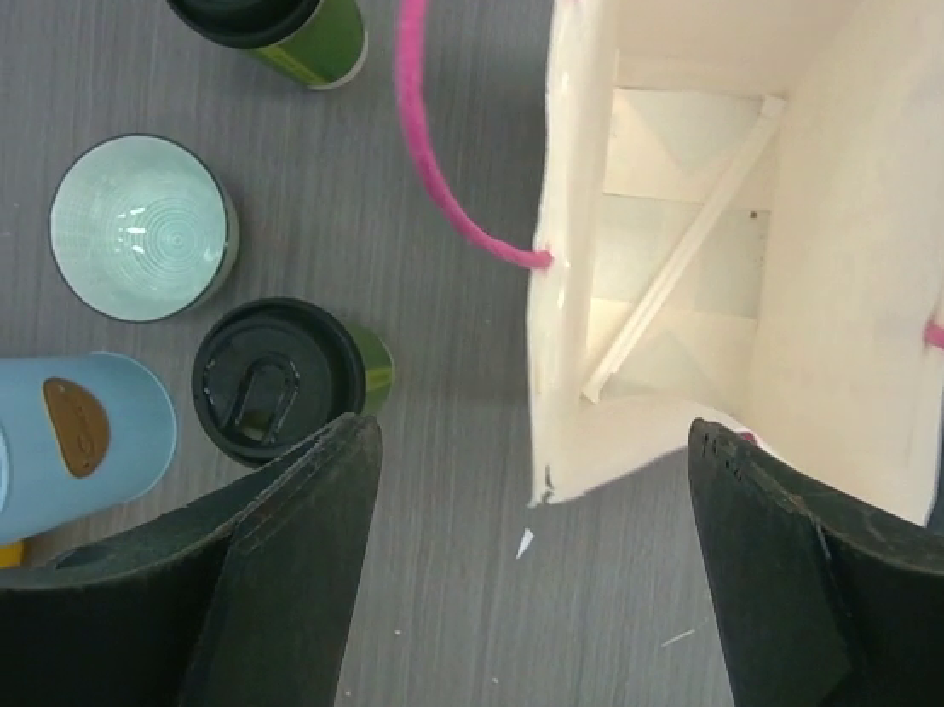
- how wide is the pale green bowl located at (x=140, y=225), more than 200 mm? Return JSON.
- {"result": false}
